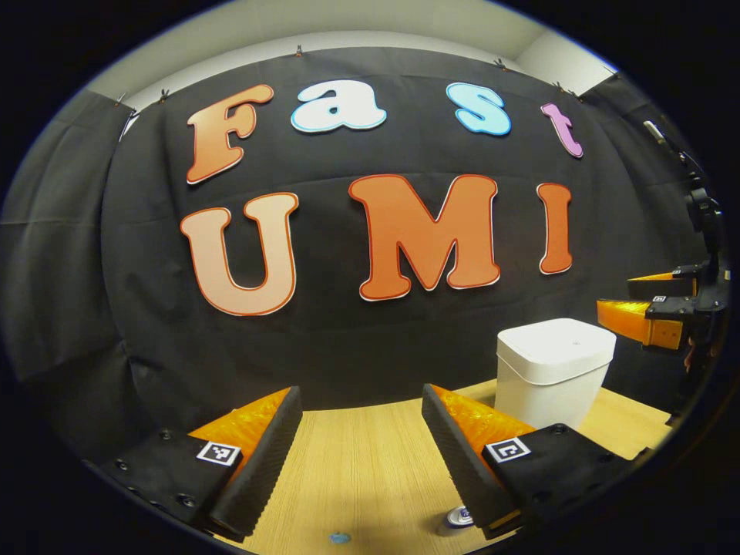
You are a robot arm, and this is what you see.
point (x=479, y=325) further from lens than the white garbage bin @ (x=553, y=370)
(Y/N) Y.
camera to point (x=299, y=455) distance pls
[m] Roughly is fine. It's roughly 0.40m from the lens.
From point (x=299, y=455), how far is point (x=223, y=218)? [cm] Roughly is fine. It comes to 65cm.
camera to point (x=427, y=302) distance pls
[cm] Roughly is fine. I'd say 56cm.
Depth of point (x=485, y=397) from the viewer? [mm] The depth is 557mm.
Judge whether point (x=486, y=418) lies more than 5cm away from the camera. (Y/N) Y.
